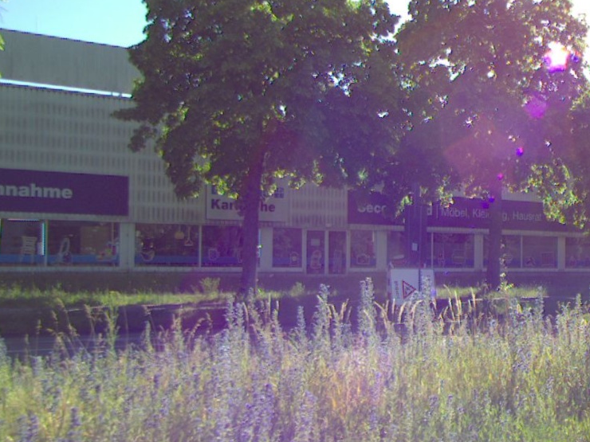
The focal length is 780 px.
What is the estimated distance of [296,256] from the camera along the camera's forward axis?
117 ft

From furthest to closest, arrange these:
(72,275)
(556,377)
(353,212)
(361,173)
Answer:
(353,212)
(361,173)
(72,275)
(556,377)

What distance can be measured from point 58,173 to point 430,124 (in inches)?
564

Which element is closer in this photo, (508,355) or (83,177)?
(508,355)

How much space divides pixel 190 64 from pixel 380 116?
6206 millimetres

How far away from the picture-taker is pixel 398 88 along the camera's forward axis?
89.1ft

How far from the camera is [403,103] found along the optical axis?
98.3ft

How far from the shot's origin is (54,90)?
32.1m

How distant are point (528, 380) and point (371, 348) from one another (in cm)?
125

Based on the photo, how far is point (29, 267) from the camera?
1157 inches

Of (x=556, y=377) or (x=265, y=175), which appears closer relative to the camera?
(x=556, y=377)

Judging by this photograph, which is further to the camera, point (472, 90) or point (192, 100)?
point (472, 90)

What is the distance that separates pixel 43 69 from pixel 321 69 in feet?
42.7

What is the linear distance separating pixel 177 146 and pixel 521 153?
483 inches

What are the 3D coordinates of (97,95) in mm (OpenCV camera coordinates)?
(-7333, -4633, 32590)

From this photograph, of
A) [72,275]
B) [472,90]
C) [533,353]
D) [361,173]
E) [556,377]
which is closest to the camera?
[556,377]

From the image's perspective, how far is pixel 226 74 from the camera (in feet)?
75.0

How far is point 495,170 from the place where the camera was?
28.9m

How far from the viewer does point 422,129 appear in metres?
26.7

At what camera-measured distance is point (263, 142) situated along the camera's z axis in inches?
984

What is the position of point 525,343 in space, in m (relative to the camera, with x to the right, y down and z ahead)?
(1.87, 0.97, 6.21)

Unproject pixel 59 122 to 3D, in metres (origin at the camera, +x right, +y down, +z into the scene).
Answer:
(-8.55, -3.54, 32.09)

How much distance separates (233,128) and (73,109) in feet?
28.7
